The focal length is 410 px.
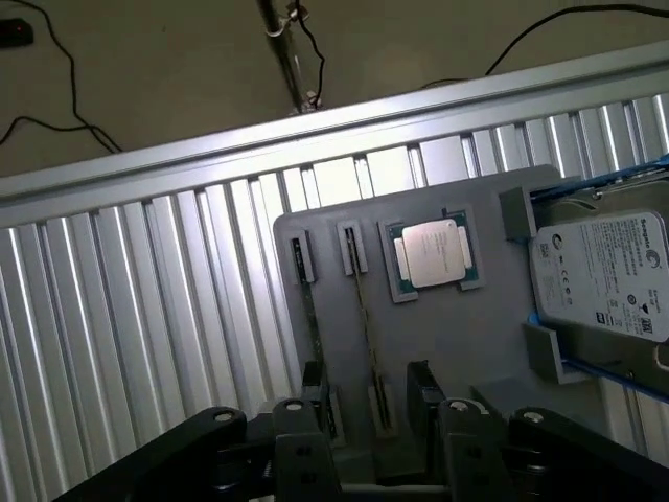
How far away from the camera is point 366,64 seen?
3.786ft

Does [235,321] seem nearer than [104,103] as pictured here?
Yes

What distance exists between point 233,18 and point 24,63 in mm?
639

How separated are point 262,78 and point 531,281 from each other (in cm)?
109.7

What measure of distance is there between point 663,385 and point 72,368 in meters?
0.36

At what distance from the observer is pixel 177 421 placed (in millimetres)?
298

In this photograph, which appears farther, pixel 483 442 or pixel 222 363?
pixel 222 363

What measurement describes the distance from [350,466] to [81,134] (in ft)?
4.24

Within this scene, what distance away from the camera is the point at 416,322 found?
28.9 cm

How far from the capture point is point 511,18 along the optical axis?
1.15m

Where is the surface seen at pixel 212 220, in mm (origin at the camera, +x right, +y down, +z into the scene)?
(-89, -26, 302)

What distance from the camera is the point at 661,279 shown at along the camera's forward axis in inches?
6.80

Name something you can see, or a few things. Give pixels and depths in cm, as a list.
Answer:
- processor chip (431, 254): 27.6 cm
- ram (366, 313): 28.9 cm
- grey holder (451, 344): 28.8 cm

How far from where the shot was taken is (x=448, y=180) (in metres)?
0.30

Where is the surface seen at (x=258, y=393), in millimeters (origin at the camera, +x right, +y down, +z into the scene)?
(-54, 100, 298)

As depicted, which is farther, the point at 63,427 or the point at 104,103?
the point at 104,103

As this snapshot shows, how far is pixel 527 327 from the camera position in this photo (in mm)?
282

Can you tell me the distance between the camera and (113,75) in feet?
3.94
